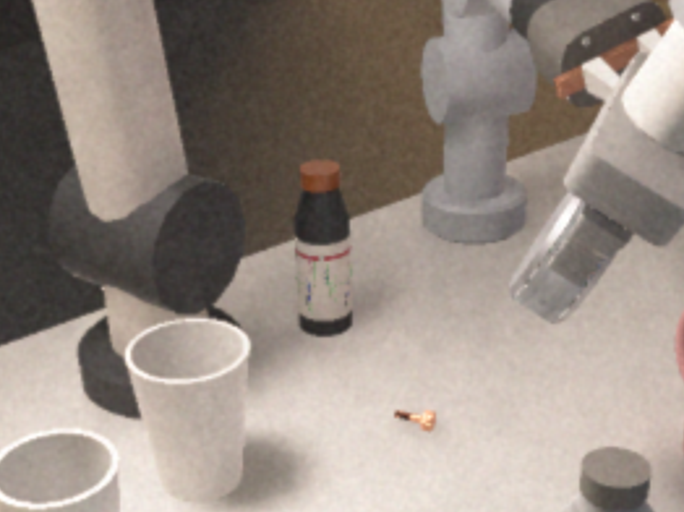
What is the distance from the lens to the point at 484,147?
1071mm

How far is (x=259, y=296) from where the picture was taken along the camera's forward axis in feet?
3.346

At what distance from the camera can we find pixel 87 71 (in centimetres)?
75.2

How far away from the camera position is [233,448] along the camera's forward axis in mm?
765

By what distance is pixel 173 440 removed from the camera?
2.444 feet

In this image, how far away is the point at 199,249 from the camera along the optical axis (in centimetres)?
82.8

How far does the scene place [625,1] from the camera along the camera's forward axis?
2.586ft
